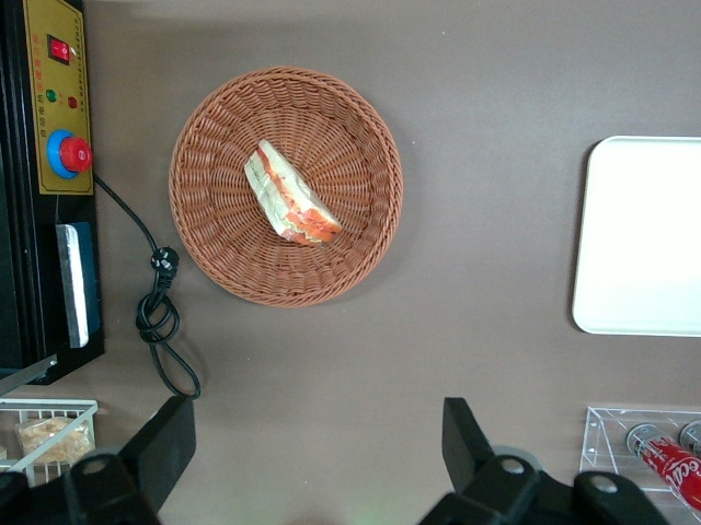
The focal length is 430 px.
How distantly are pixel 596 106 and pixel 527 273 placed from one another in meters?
0.23

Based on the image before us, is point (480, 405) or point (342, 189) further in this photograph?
point (480, 405)

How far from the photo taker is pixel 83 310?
51.8 cm

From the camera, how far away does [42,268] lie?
1.567 ft

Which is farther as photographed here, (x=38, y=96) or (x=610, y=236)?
(x=610, y=236)

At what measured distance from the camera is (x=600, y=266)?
576 millimetres

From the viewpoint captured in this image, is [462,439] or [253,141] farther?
[253,141]

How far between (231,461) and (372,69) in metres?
0.60

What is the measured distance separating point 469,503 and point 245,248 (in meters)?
0.53

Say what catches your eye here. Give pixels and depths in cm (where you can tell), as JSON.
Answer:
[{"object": "sandwich", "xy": [291, 197], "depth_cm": 46.5}, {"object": "black control box", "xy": [55, 164], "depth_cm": 48.7}, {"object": "round reddish-brown wicker basket", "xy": [218, 252], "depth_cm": 56.6}, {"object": "black cable", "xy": [159, 317]}, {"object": "cream tray", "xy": [646, 235], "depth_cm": 56.9}]

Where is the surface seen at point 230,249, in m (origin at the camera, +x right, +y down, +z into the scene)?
(-0.167, -0.025, 0.578)

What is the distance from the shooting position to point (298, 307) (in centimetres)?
60.1

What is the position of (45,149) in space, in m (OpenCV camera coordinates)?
(-0.346, -0.134, 0.474)

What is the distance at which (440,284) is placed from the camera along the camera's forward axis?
590 mm

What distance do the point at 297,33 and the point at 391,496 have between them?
0.67 metres

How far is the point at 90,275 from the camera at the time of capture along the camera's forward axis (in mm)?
565

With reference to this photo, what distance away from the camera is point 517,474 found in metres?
0.10

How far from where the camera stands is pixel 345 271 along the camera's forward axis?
0.55m
